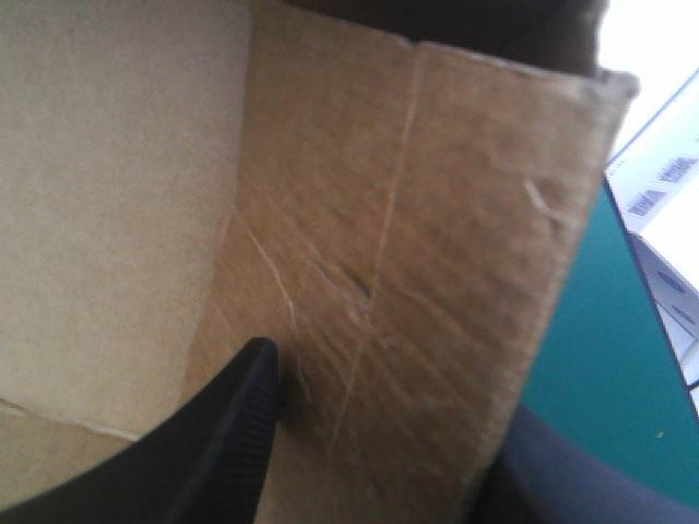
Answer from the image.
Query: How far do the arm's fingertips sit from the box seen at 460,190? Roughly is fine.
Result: 6 centimeters
